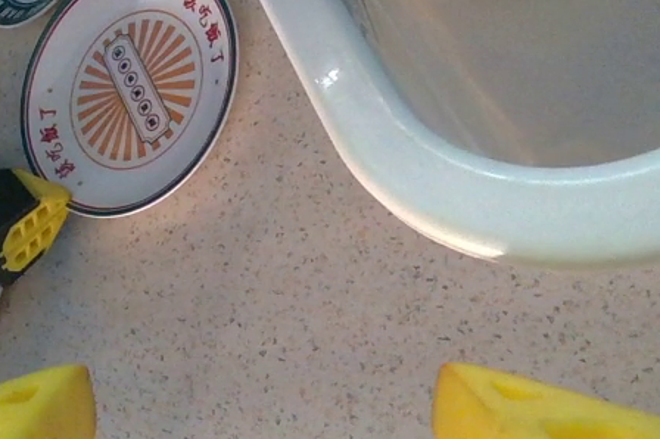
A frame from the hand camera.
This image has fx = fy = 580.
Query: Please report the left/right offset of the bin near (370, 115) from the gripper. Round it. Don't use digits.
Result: Right two centimetres.
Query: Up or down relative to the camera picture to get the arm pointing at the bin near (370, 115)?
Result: Up.
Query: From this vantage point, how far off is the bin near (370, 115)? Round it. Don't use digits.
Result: Ten centimetres.
